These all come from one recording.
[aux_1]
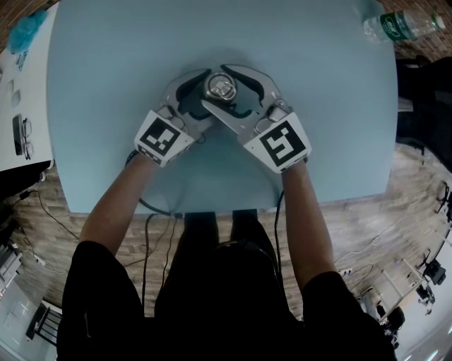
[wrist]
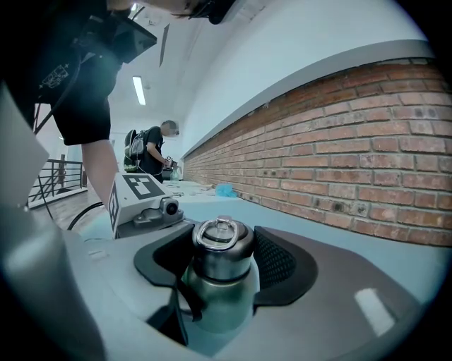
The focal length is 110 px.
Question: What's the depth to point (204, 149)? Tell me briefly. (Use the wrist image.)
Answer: The distance from the camera to point (204, 149) is 64.7 inches.

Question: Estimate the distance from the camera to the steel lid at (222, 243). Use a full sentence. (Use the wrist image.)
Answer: Along the camera's viewing axis, the steel lid at (222, 243) is 2.7 inches out.

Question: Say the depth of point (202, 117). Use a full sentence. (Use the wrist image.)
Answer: Relative to the camera, point (202, 117) sits at a depth of 55.8 inches.

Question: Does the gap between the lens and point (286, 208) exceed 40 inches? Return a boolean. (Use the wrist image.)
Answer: False

